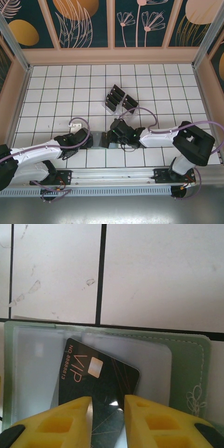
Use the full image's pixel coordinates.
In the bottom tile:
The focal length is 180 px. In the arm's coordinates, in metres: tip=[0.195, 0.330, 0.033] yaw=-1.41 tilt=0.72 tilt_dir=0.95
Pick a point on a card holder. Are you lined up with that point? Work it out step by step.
Card holder: pixel (190, 364)
Where the gripper would land, going straight down: (122, 397)
Gap right in the picture ≈ 0.036 m
Gap up in the picture ≈ 0.020 m
Picture right, in the arm's axes = (cos(yaw), sin(yaw)) = (cos(-1.41), sin(-1.41)) = (0.160, -0.987)
Picture up, in the arm's axes = (-sin(yaw), cos(yaw)) = (0.987, 0.160)
Move = gap right × picture right + gap up × picture up = 0.036 × (0.160, -0.987) + 0.020 × (0.987, 0.160) = (0.026, -0.032) m
New position = tip + move = (0.195, 0.330) + (0.026, -0.032) = (0.221, 0.298) m
Length of the move = √(0.026² + (-0.032)²) = 0.041 m
Lined up (within 0.02 m)? 0.041 ≥ 0.02, so no
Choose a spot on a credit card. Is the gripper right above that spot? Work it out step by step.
Credit card: pixel (100, 378)
Where the gripper would land, going straight down: (122, 397)
Gap right in the picture ≈ -0.014 m
Gap up in the picture ≈ 0.010 m
Picture right, in the arm's axes = (cos(yaw), sin(yaw)) = (cos(-1.41), sin(-1.41)) = (0.160, -0.987)
Picture up, in the arm's axes = (-sin(yaw), cos(yaw)) = (0.987, 0.160)
Move = gap right × picture right + gap up × picture up = -0.014 × (0.160, -0.987) + 0.010 × (0.987, 0.160) = (0.008, 0.015) m
New position = tip + move = (0.195, 0.330) + (0.008, 0.015) = (0.203, 0.345) m
Length of the move = √(0.008² + 0.015²) = 0.017 m
Lined up (within 0.02 m)? 0.017 < 0.02, so yes
